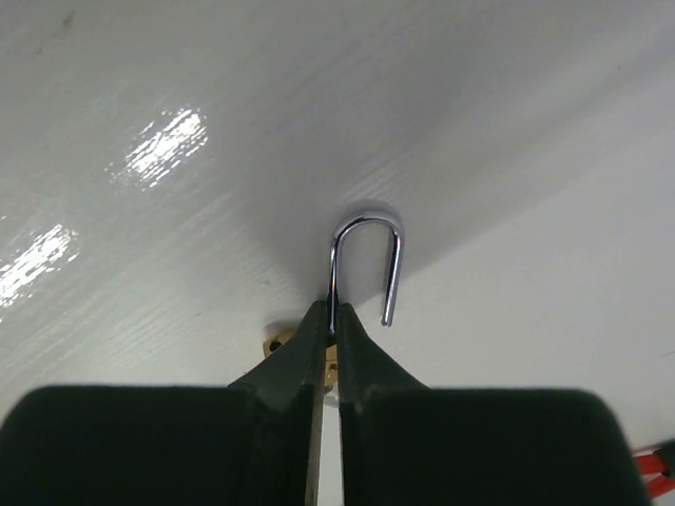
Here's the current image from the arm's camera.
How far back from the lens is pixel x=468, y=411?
3.4 centimeters or so.
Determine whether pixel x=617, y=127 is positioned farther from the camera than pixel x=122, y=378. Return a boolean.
False
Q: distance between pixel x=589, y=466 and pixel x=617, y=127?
Approximately 11.6 centimeters.
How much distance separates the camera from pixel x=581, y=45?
About 9.9 centimeters from the camera.
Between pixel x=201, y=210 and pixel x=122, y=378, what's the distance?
9.3 centimeters
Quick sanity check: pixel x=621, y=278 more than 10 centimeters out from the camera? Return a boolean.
True
